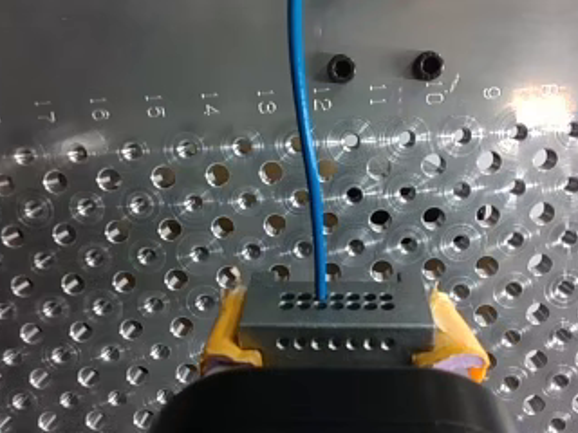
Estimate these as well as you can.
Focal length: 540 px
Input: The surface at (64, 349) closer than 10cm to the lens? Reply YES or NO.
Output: NO.
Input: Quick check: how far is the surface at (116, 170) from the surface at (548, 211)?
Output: Approximately 16.1cm.
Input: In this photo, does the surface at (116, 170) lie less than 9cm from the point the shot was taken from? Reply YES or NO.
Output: NO.
